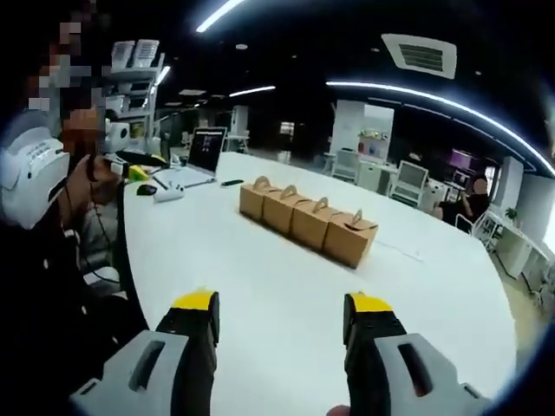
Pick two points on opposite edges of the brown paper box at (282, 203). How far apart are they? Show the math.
Real size: about 12.7 cm
Edges: (269, 225), (293, 186)
Size in the image = sqrt((293 - 269)^2 + (225 - 186)^2) = 46 px
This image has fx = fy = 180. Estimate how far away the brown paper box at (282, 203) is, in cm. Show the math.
Depth = focal length * real size / size in the image = 180 * 12.7 / 46 = 49.7 cm
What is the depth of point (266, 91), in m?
4.842
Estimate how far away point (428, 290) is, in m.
0.299
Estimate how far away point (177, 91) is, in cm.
429.8
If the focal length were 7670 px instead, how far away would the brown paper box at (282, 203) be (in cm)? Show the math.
Depth = focal length * real size / size in the image = 7670 * 12.7 / 46 = 2117.6 cm
